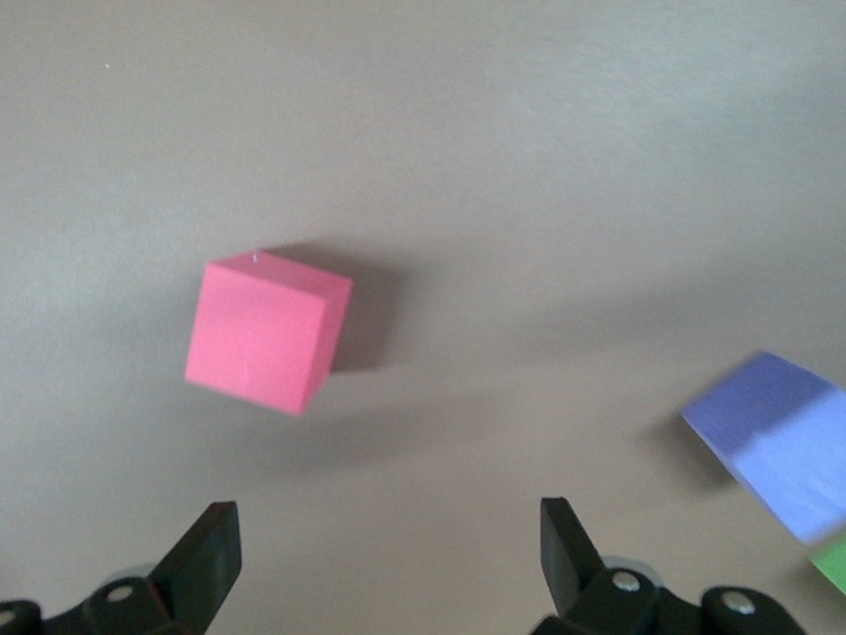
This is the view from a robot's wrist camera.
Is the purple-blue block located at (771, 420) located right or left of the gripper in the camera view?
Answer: Right
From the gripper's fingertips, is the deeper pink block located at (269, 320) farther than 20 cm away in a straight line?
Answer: No
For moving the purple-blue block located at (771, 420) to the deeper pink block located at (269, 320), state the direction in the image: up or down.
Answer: Up
